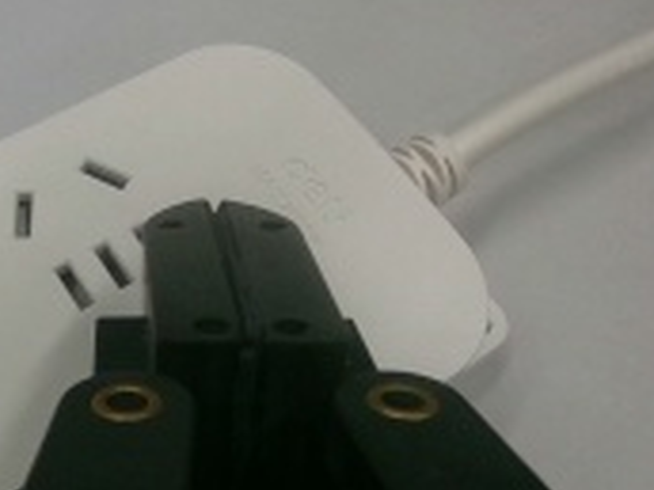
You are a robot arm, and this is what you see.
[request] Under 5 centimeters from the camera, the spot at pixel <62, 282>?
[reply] no
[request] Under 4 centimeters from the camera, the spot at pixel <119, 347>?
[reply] no
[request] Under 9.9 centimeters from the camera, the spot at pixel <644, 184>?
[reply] no
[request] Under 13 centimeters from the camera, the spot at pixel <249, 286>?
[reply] yes
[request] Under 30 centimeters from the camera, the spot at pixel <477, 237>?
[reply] yes
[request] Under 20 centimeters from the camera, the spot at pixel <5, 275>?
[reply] yes
